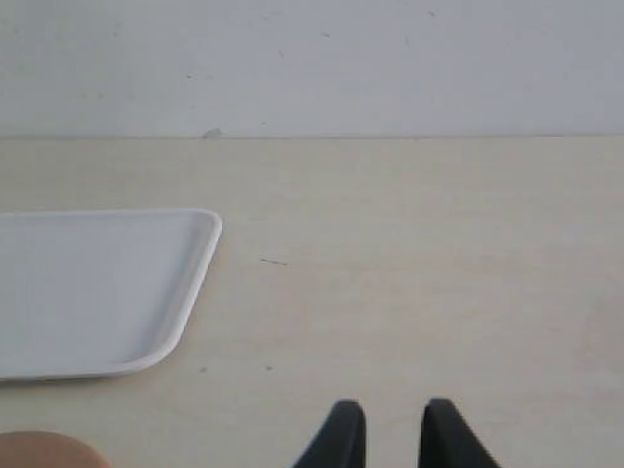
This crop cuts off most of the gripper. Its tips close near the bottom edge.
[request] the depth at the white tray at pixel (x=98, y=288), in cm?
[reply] 45.3 cm
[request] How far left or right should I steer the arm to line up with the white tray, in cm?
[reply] Left 21.2 cm
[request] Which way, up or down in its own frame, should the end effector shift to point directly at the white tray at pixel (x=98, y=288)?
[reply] Down
